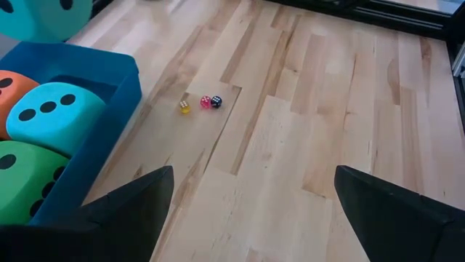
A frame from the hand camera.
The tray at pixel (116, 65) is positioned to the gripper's left.
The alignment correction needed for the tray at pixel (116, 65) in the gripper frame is 19.2 cm left and 3.0 cm up.
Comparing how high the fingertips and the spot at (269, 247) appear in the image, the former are higher.
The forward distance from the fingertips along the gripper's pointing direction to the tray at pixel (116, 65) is 27.6 cm.
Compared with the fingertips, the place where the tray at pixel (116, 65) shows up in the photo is higher.
